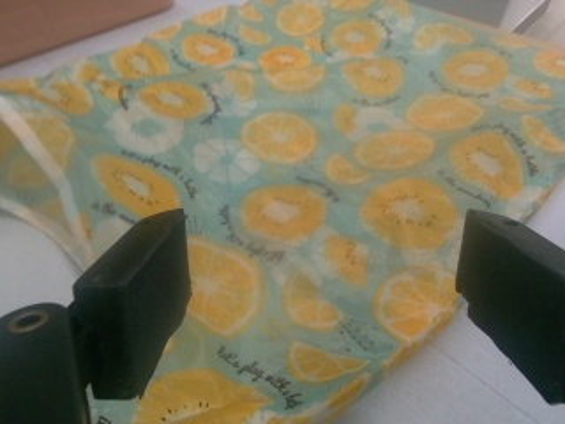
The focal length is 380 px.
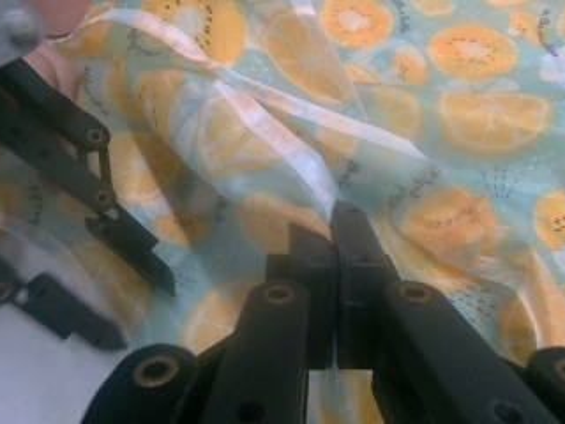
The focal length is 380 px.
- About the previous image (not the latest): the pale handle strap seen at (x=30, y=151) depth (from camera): 193 mm
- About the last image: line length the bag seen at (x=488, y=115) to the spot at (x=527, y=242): 67 mm
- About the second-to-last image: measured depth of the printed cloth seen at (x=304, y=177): 233 mm
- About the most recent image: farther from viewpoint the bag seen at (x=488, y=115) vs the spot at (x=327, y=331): the bag seen at (x=488, y=115)
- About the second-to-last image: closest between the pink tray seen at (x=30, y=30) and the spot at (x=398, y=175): the spot at (x=398, y=175)
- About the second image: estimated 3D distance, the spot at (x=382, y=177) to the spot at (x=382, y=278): 81 mm
